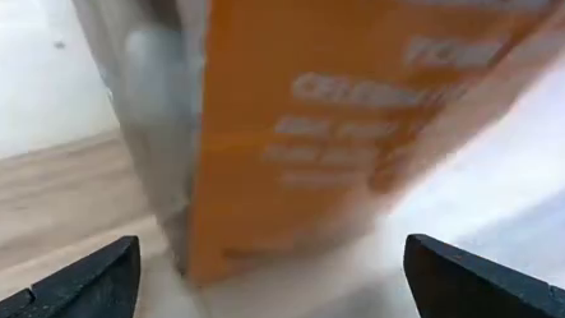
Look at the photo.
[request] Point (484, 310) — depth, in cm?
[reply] 8.1
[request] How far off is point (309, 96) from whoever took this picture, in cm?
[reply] 6.4
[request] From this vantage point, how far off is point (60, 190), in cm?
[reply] 12.2
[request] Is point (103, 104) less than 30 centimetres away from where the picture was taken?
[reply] yes
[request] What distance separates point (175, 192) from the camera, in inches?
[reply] 5.0
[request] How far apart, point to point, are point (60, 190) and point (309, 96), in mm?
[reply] 95
